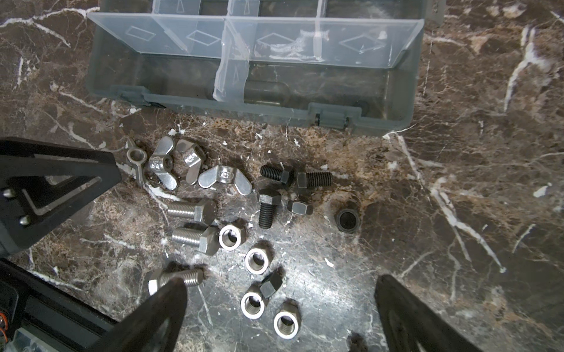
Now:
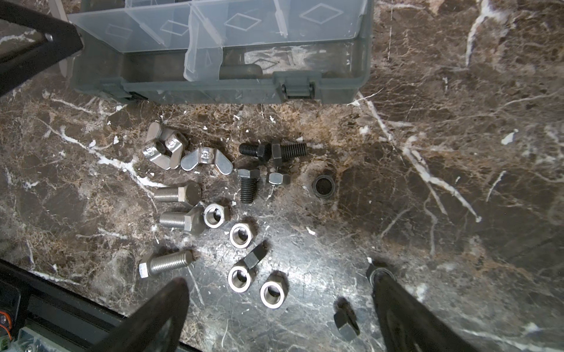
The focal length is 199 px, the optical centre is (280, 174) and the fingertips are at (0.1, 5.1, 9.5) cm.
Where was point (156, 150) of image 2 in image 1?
[172, 163]
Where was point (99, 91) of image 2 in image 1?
[116, 97]
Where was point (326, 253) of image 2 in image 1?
[344, 286]
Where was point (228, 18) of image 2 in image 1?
[260, 34]
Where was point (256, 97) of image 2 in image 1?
[282, 120]
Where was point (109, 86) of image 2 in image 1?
[128, 94]
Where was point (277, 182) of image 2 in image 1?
[300, 213]
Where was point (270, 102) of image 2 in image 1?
[296, 124]
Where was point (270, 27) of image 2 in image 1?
[304, 49]
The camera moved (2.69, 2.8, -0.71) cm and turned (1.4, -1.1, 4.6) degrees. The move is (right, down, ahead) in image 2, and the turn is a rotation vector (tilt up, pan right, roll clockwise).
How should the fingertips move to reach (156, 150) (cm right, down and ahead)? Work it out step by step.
Match in image 1: (172, 163)
Lens distortion: small
Without the rotation = (172, 163) rotated by (-1.4, 1.1, -4.6) degrees = (177, 176)
Disparity in y = 176 − 150 = 26 px
Pixels from centre = 176 − 174 = 2 px
Depth = (focal length × move down − pixels from centre × move ahead) ÷ disparity = (199 × 2.8 − 2 × (-0.71)) ÷ 26 = (557.2 − (-1.42)) ÷ 26 = 558.62 ÷ 26 = 21.5 cm
Right of the camera ≈ -13.5 cm
Down from the camera ≈ -2.4 cm
From the fingertips = (right, down, depth) − fingertips = (-13.5, -2.4, 21.5) − (0.1, 5.1, 9.5) = (-13.6, -7.5, 12.0) cm
Would the fingertips close on that exact spot? no
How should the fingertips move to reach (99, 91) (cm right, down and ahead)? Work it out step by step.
Match in image 1: (116, 97)
Lens distortion: small
Without the rotation = (116, 97) rotated by (-1.4, 1.1, -4.6) degrees = (118, 117)
Disparity in y = 117 − 91 = 26 px
Pixels from centre = 117 − 174 = -57 px
Depth = (focal length × move down − pixels from centre × move ahead) ÷ disparity = (199 × 2.8 − (-57) × (-0.71)) ÷ 26 = (557.2 − 40.47) ÷ 26 = 516.73 ÷ 26 = 19.9 cm
Right of the camera ≈ -18.3 cm
Down from the camera ≈ -7.8 cm
From the fingertips = (right, down, depth) − fingertips = (-18.3, -7.8, 19.9) − (0.1, 5.1, 9.5) = (-18.4, -12.9, 10.4) cm
Would the fingertips close on that exact spot? no
